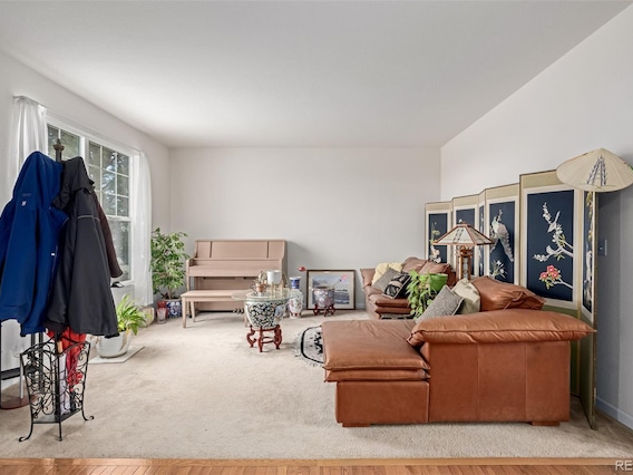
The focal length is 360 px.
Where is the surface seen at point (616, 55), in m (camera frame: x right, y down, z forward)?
(2.06, -1.25, 2.40)

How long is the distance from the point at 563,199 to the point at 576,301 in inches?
30.7

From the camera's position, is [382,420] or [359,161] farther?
[359,161]

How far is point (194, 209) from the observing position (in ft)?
20.9

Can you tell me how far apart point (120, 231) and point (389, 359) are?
4364 mm

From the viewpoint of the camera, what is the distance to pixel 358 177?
6.24 m

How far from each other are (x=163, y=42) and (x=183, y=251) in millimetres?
4129

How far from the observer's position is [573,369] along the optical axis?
8.49ft

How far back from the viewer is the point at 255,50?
2.89m

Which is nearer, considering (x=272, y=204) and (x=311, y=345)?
(x=311, y=345)

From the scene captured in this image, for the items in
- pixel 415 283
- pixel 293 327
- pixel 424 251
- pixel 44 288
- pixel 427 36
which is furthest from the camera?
pixel 424 251

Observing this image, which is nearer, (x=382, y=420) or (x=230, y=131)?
(x=382, y=420)

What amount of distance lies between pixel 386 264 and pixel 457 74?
9.47 ft

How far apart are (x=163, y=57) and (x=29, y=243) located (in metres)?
1.78

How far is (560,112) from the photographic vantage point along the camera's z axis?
3.00 meters

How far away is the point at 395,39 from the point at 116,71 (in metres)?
2.47

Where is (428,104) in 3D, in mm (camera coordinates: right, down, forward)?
(1277, -1514, 4076)

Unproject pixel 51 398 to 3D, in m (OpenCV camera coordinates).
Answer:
(-1.74, 1.06, 2.47)

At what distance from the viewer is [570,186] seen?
2652mm

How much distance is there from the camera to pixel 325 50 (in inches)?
113

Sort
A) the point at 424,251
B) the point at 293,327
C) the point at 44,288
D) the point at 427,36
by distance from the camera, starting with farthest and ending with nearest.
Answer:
1. the point at 424,251
2. the point at 293,327
3. the point at 427,36
4. the point at 44,288

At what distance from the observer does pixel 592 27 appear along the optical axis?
8.25 feet

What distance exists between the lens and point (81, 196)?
2.31 m
